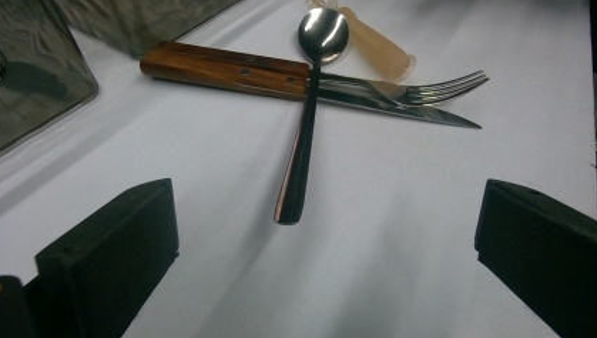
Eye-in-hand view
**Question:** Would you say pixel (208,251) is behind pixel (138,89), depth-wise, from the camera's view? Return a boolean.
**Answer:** false

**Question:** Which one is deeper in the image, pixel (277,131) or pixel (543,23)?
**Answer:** pixel (543,23)

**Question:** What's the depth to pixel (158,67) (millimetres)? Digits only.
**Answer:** 181

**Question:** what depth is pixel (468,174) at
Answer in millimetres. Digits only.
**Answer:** 166

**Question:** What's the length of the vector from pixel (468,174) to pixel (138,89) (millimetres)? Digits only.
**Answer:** 195

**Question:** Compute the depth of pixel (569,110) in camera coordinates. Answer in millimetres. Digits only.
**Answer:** 204

